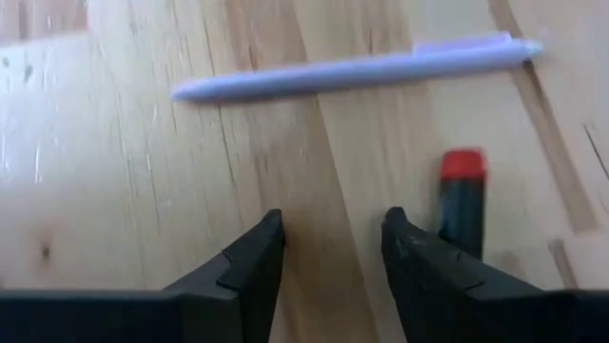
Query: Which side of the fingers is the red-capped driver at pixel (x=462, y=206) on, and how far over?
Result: right by 4 cm
